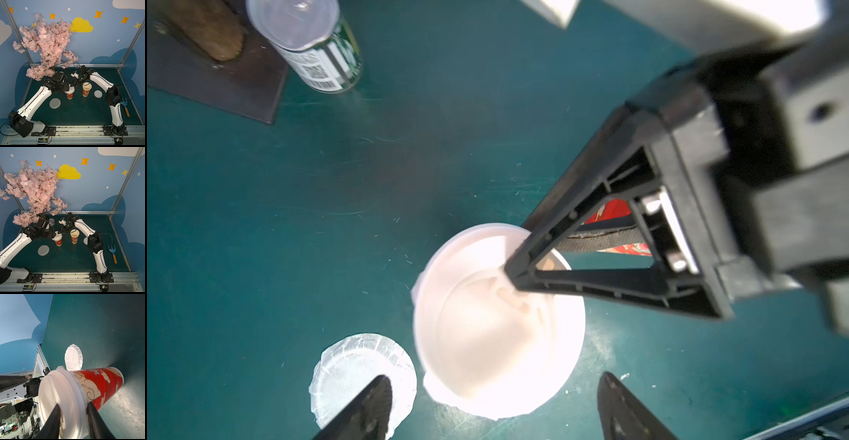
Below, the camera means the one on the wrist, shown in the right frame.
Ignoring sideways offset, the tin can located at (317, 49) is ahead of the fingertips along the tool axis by 0.212 meters.
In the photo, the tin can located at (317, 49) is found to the left of the gripper.
